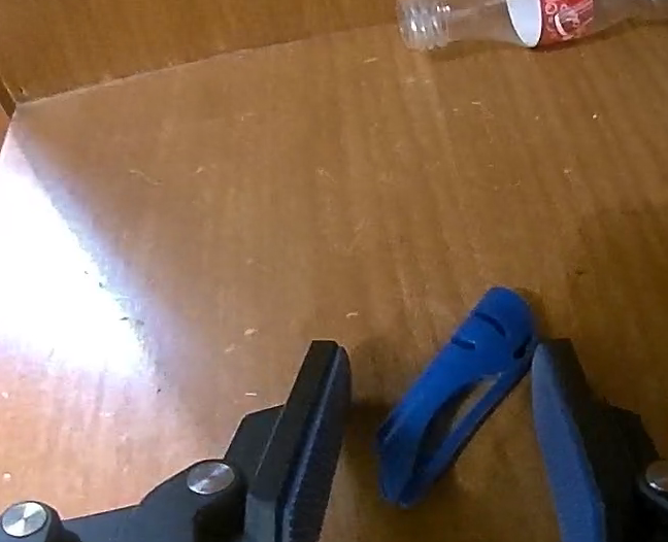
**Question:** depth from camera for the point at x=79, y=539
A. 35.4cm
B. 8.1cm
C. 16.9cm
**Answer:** B.

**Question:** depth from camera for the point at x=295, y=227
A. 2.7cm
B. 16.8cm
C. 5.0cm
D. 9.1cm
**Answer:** B.

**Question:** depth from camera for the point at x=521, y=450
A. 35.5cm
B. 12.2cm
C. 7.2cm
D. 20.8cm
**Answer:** B.

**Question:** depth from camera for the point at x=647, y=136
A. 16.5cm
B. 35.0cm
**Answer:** A.

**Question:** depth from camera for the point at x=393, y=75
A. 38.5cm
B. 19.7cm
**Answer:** B.

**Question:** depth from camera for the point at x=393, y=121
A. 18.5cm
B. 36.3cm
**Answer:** A.

